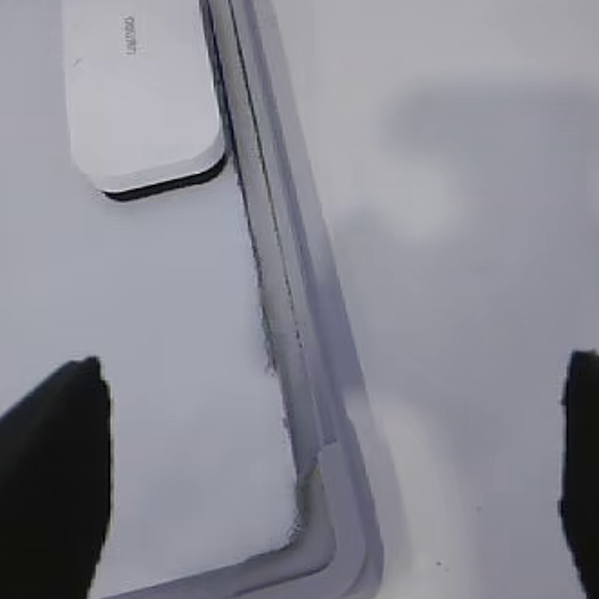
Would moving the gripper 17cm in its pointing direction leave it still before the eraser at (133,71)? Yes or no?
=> Yes.
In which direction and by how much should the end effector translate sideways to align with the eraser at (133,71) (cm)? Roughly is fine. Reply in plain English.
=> The sideways correction needed to align the end effector with the eraser at (133,71) is 8cm left.
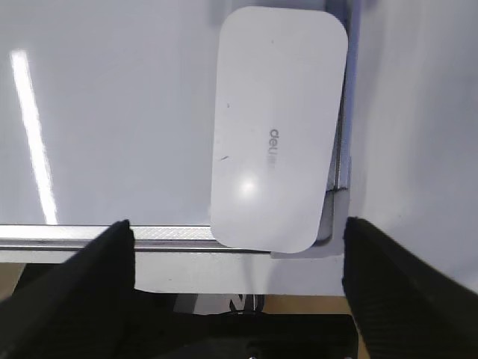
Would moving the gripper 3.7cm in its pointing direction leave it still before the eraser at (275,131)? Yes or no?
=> Yes.
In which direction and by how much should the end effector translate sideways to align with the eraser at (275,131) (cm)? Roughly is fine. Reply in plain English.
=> The sideways correction needed to align the end effector with the eraser at (275,131) is 2cm right.
